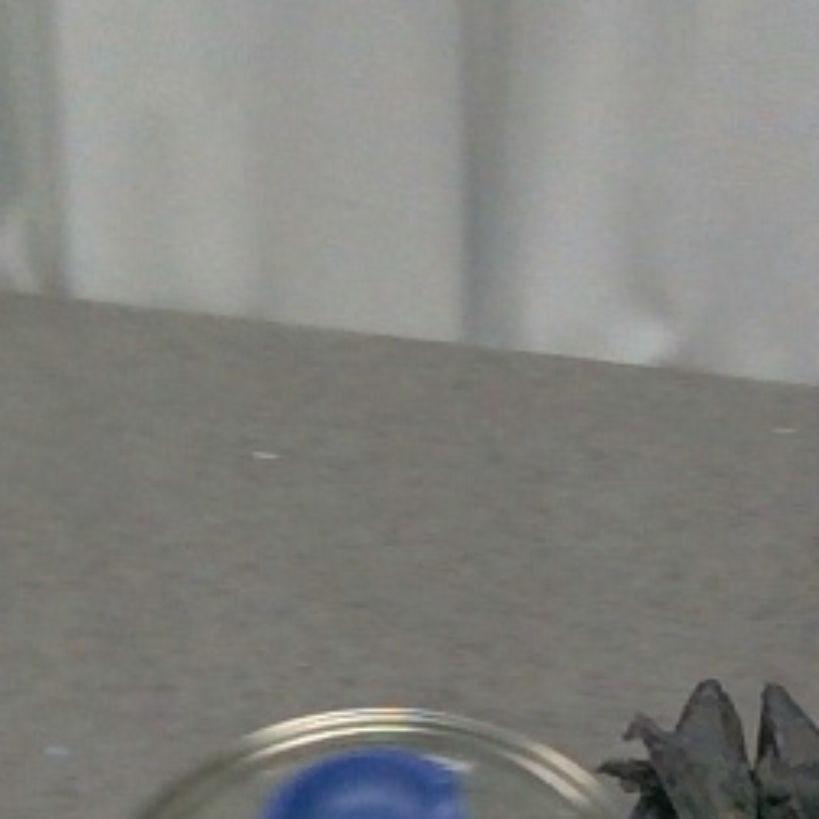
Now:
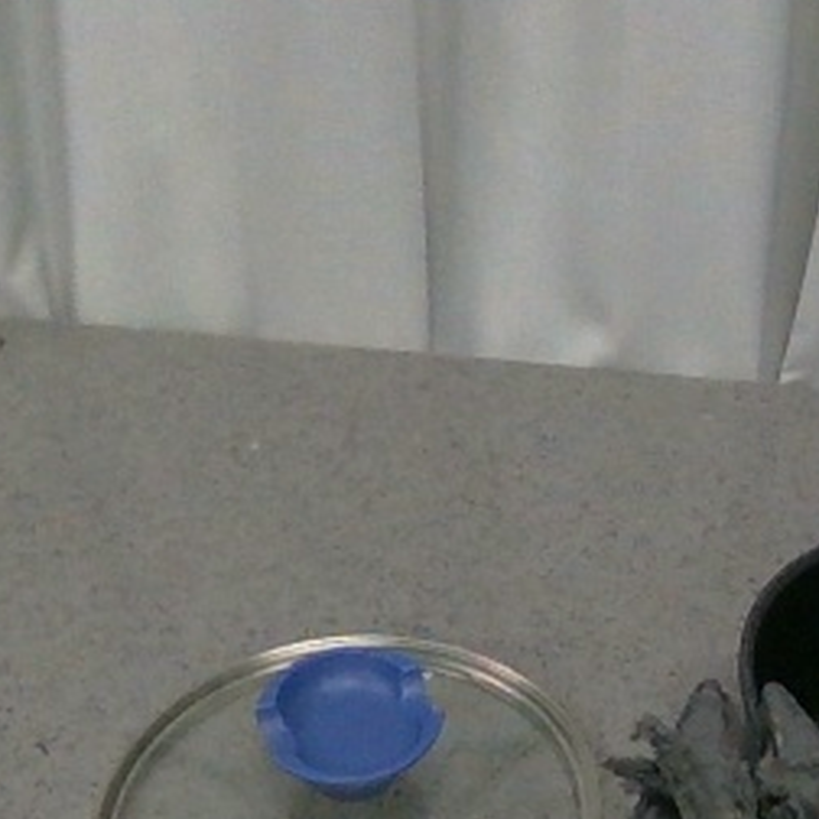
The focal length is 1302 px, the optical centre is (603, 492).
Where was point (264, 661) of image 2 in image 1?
[269, 743]
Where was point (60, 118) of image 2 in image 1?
[49, 67]
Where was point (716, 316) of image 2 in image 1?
[795, 315]
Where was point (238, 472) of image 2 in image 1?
[246, 488]
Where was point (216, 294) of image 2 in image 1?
[226, 272]
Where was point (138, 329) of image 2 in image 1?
[138, 309]
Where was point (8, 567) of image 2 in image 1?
out of view
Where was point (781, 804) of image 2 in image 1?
on the gripper
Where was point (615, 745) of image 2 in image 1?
out of view
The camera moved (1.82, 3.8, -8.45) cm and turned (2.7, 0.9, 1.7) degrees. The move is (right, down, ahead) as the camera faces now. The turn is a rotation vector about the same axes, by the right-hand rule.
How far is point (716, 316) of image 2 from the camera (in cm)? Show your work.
Match in image 1: (795, 315)
Lens distortion: small
With the camera's turn undone = (795, 315) rotated by (-2.7, -0.9, -1.7) degrees = (769, 372)
Parallax in y = 372 − 316 = 56 px
Pixels from centre = 372 − 492 = -120 px
Depth = (focal length × move down − pixels from centre × move ahead) ÷ parallax = (1302 × 3.8 − (-120) × (-8.45)) ÷ 56 = (4947.6 − 1014) ÷ 56 = 3933.6 ÷ 56 = 70.2 cm
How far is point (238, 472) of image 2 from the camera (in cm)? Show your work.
Match in image 1: (246, 488)
Lens distortion: small
With the camera's turn undone = (246, 488) rotated by (-2.7, -0.9, -1.7) degrees = (224, 560)
Parallax in y = 560 − 472 = 88 px
Pixels from centre = 560 − 492 = 68 px
Depth = (focal length × move down − pixels from centre × move ahead) ÷ parallax = (1302 × 3.8 − 68 × (-8.45)) ÷ 88 = (4947.6 − (-574.6)) ÷ 88 = 5522.2 ÷ 88 = 62.8 cm
